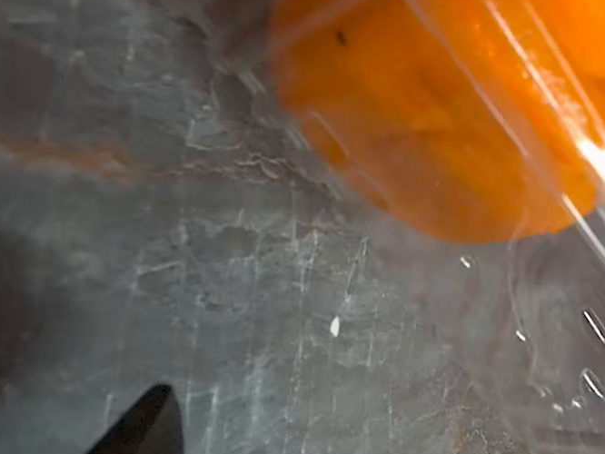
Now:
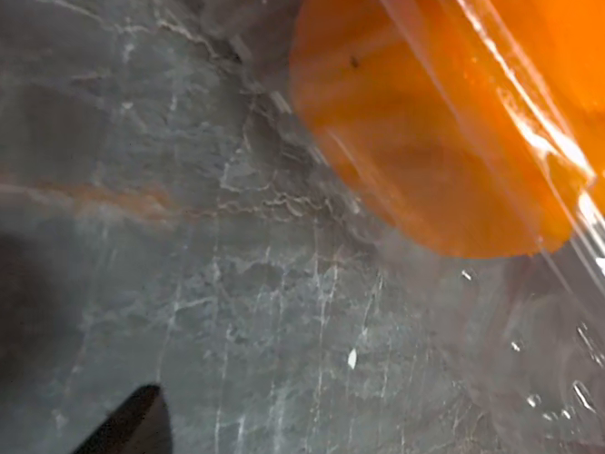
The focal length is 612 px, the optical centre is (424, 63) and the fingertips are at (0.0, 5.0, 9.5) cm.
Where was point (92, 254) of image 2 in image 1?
[40, 214]
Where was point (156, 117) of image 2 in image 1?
[111, 68]
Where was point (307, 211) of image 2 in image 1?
[283, 173]
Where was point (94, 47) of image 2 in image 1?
out of view
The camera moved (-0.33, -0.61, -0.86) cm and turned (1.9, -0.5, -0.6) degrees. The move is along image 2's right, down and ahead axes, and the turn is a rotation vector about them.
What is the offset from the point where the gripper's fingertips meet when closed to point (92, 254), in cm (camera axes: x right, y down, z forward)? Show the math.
In image 1: (40, 214)
Lens distortion: small
With the camera's turn undone = (40, 214) rotated by (-1.9, 0.5, 0.6) degrees = (42, 231)
Disparity in x = 42 − 92 = -50 px
Pixels from centre = 42 − 424 = -382 px
Depth = (focal length × move right − pixels from centre × move ahead) / disparity = (612 × (-0.33) − (-382) × (-0.86)) / (-50) = (-201.96 − 328.52) / (-50) = -530.48 / (-50) = 10.6 cm
Right of the camera ≈ -5.8 cm
Down from the camera ≈ 3.1 cm
From the fingertips = (right, down, depth) − fingertips = (-5.8, 3.1, 10.6) − (0.0, 5.0, 9.5) = (-5.8, -1.9, 1.1) cm
Between the fingers? no
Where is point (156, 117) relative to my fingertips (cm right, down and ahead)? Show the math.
In image 1: (111, 68)
Lens distortion: small
With the camera's turn undone = (111, 68) rotated by (-1.9, 0.5, 0.6) degrees = (117, 85)
Disparity in x = 117 − 156 = -39 px
Pixels from centre = 117 − 424 = -307 px
Depth = (focal length × move right − pixels from centre × move ahead) / disparity = (612 × (-0.33) − (-307) × (-0.86)) / (-39) = (-201.96 − 264.02) / (-39) = -465.98 / (-39) = 11.9 cm
Right of the camera = (x − centre x) × depth / focal length = (156 − 424) × 11.9 / 612 = -5.2 cm
Down from the camera = (y − centre y) × depth / focal length = (117 − 63) × 11.9 / 612 = 1.1 cm
From the fingertips = (right, down, depth) − fingertips = (-5.2, 1.1, 11.9) − (0.0, 5.0, 9.5) = (-5.2, -3.9, 2.4) cm
Between the fingers? no
